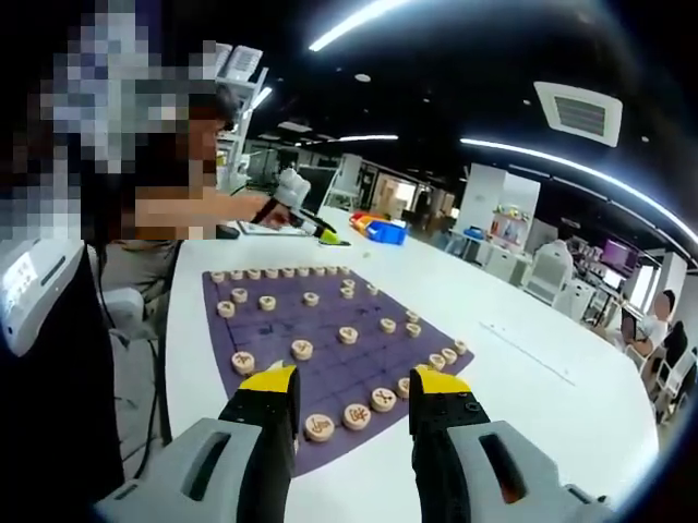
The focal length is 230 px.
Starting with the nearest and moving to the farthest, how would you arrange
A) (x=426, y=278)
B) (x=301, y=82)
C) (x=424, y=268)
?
(x=426, y=278), (x=424, y=268), (x=301, y=82)

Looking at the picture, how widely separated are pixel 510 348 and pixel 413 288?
0.29 metres

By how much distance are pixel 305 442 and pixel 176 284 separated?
34.4 centimetres

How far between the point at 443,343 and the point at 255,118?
6.10 metres

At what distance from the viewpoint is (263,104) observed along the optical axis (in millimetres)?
3848

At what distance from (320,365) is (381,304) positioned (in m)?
0.22

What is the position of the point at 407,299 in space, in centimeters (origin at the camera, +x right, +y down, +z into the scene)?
(12.4, 8.2, 51.8)

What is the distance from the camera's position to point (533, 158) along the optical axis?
10.049 feet

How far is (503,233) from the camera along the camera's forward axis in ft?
10.75

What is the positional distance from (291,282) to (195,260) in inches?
9.10

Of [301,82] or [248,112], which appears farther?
[301,82]

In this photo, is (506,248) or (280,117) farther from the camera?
(280,117)

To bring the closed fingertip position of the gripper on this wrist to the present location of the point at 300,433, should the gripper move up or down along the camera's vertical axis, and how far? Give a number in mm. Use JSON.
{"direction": "down", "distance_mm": 103}

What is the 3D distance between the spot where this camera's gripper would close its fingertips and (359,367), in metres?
0.17

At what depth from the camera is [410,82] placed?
90.30 inches

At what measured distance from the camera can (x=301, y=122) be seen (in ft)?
15.52

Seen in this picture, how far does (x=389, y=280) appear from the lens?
0.60 meters

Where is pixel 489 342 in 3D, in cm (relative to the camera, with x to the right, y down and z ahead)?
(27.8, 16.2, 39.4)

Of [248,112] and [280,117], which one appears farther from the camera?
[280,117]

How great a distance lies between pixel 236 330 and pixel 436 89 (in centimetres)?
336.9

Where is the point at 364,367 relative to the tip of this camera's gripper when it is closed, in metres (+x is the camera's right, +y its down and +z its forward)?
(0.003, 0.080, 0.150)

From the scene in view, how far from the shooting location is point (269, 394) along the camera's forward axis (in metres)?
0.08

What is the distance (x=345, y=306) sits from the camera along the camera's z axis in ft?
1.37

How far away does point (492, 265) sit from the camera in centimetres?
279.7

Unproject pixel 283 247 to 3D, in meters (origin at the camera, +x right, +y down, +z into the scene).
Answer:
(-0.204, -0.046, 0.642)

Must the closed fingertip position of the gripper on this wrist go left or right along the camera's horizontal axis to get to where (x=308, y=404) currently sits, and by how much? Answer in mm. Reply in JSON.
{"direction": "left", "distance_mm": 59}

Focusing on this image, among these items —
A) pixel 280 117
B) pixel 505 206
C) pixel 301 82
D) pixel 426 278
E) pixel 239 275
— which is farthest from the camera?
pixel 280 117
